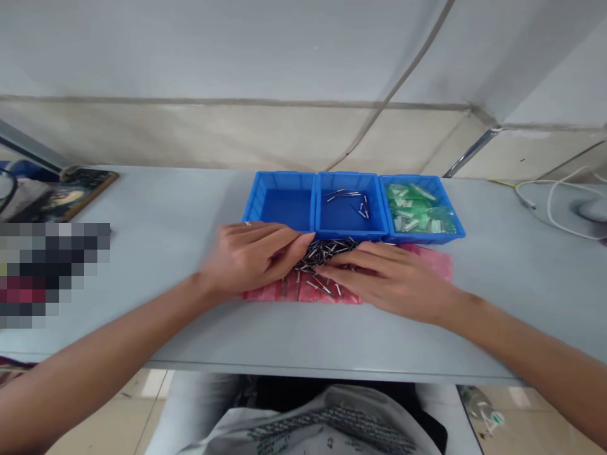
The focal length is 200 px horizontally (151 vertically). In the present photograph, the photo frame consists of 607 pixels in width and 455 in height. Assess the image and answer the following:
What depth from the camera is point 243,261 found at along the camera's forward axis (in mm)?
169

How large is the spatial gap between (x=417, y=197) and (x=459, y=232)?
8.5 cm

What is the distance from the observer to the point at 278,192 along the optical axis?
37.3cm

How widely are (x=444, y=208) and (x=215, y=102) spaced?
0.43 m

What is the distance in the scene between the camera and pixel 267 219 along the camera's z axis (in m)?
0.34

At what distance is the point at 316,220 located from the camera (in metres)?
0.27

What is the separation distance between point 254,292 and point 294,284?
0.168 feet

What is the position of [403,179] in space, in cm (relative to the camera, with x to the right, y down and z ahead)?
(16.7, -10.6, 32.0)

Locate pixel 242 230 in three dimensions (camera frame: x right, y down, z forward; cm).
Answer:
(-5.6, 0.3, 19.1)

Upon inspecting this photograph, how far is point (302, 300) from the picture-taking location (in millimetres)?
241

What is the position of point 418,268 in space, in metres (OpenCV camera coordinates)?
(0.117, 0.055, 0.194)

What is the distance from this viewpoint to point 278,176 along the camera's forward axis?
336 mm

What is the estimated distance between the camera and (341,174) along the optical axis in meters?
0.32

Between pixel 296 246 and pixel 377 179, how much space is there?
214 mm

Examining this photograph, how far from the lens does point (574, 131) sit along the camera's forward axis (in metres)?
0.27

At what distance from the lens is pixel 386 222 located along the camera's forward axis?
0.26 meters

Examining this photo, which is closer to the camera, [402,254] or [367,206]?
[402,254]

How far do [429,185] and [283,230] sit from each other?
286 mm

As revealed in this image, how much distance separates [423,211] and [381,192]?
0.07m
